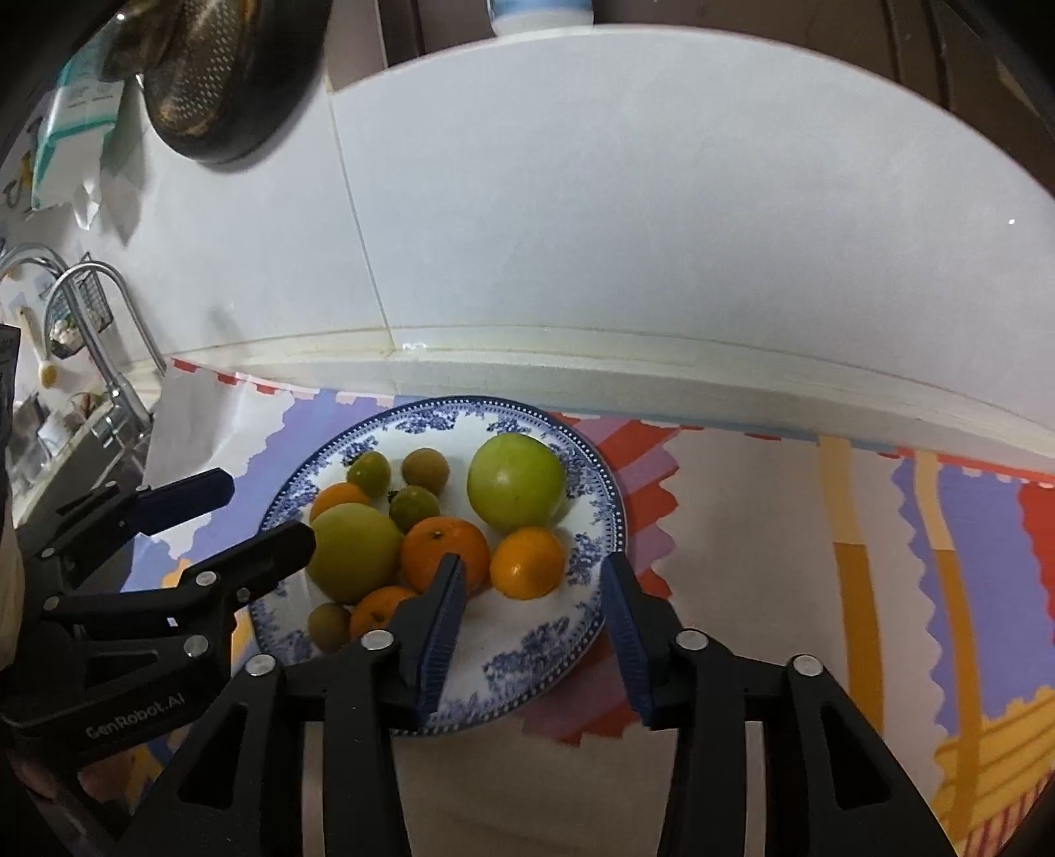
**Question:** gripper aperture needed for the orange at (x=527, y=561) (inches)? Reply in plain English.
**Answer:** Edge to edge, the orange at (x=527, y=561) spans 1.3 inches.

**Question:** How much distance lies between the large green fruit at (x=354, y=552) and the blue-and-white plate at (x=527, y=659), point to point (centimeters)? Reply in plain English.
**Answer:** A straight line from the large green fruit at (x=354, y=552) to the blue-and-white plate at (x=527, y=659) would be 8.8 centimeters long.

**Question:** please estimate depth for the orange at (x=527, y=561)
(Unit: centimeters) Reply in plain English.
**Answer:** The orange at (x=527, y=561) appears at a camera distance of 17.1 centimeters.

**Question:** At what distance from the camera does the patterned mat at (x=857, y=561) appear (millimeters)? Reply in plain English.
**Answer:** The camera sees the patterned mat at (x=857, y=561) at a depth of 166 millimeters.

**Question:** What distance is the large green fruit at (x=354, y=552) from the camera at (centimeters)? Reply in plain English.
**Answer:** The large green fruit at (x=354, y=552) sits 16.5 centimeters from the camera.

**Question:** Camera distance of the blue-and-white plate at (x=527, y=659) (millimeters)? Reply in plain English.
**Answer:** The blue-and-white plate at (x=527, y=659) has a depth from the camera of 154 millimeters.

